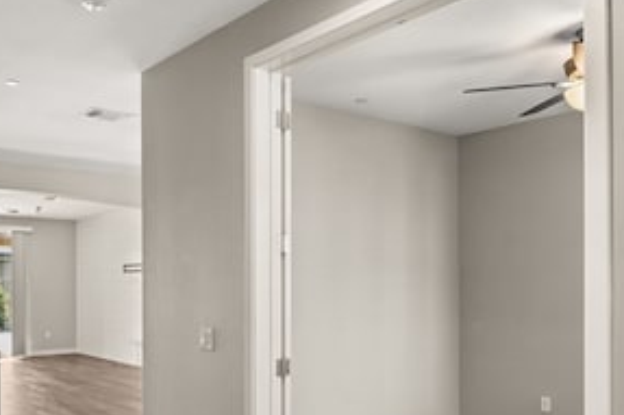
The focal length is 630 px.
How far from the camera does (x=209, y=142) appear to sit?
3390 millimetres

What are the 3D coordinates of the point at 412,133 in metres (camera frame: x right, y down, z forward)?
(0.78, -0.58, 5.59)

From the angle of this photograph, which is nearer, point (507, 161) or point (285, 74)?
point (285, 74)

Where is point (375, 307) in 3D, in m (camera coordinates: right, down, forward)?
(0.47, 0.81, 5.12)

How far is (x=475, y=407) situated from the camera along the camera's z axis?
5589 millimetres

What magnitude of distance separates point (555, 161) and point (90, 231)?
8.22 meters

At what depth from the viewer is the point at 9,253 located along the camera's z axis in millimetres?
10857

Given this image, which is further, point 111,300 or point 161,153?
point 111,300

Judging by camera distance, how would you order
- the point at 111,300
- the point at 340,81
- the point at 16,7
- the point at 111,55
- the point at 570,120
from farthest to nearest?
the point at 111,300 → the point at 570,120 → the point at 340,81 → the point at 111,55 → the point at 16,7

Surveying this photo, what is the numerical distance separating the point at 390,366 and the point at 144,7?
3386mm

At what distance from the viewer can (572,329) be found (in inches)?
200

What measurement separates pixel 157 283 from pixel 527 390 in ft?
10.5

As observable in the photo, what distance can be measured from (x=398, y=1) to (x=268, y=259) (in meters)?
1.28

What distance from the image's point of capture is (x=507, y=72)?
4.28 m

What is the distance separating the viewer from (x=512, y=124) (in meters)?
5.58

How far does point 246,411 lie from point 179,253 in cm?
104

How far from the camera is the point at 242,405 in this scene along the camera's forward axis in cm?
302

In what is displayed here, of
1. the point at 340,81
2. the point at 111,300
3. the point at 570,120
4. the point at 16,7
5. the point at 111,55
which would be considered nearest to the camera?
the point at 16,7

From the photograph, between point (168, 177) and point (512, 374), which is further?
point (512, 374)

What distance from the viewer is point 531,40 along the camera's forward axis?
3745 millimetres

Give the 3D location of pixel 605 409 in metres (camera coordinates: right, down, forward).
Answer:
(0.78, 0.56, 1.81)

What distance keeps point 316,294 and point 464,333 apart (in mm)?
1718

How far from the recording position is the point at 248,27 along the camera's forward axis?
3207 millimetres
